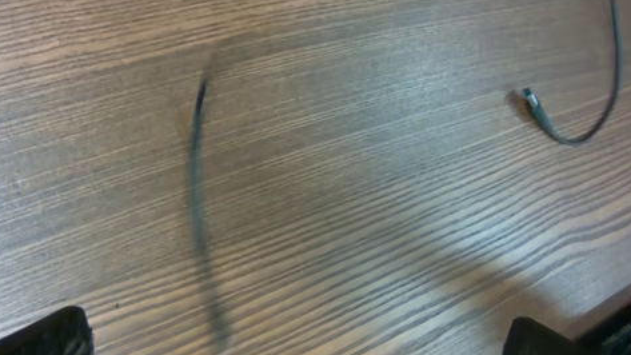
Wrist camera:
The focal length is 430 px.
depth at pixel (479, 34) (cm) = 34.7
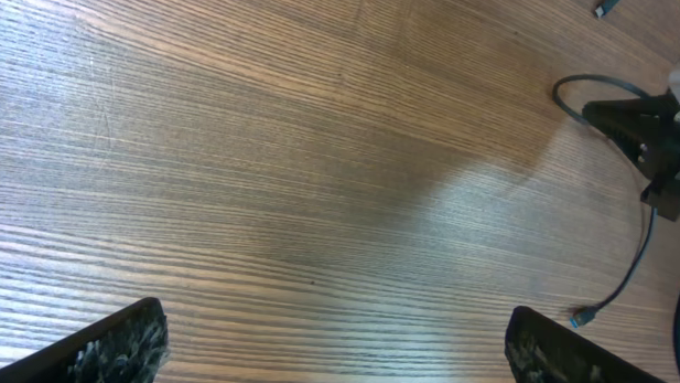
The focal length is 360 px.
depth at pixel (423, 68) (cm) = 28.3
